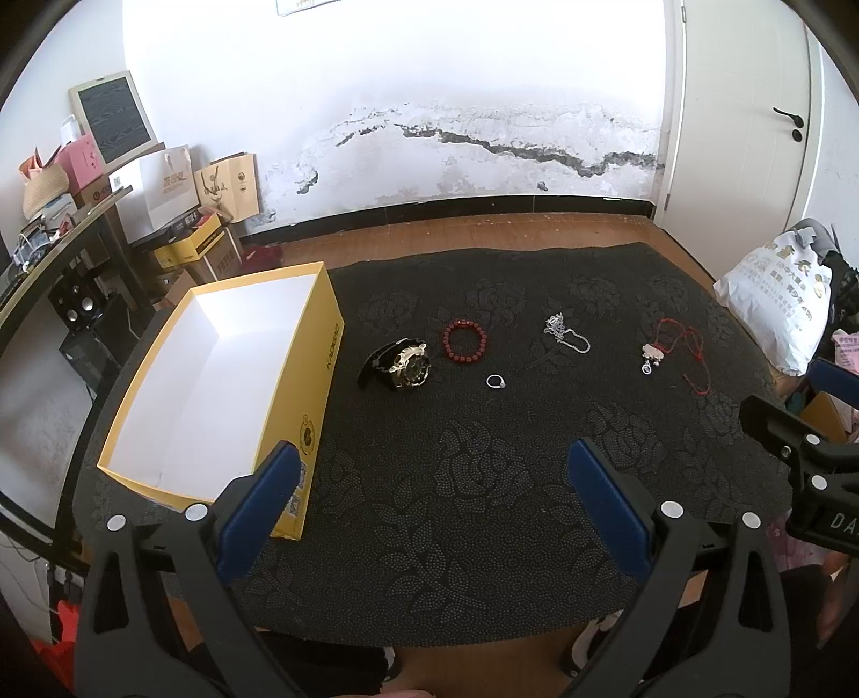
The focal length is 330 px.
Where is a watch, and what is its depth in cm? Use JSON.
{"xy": [401, 364], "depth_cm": 35.5}
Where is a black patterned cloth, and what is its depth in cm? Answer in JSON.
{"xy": [449, 529], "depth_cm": 26.8}
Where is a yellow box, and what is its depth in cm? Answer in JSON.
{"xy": [234, 376], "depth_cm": 41.5}
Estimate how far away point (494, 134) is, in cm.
135.2
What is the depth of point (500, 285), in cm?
50.1
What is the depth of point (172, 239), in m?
0.947
